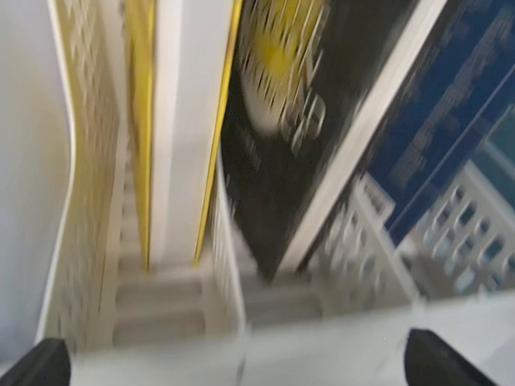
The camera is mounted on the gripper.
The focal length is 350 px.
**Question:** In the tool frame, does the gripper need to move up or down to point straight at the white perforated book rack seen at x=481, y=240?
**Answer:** down

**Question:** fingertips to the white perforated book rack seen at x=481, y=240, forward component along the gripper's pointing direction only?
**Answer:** 10.4 cm

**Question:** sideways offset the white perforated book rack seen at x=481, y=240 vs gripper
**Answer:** 15.4 cm right

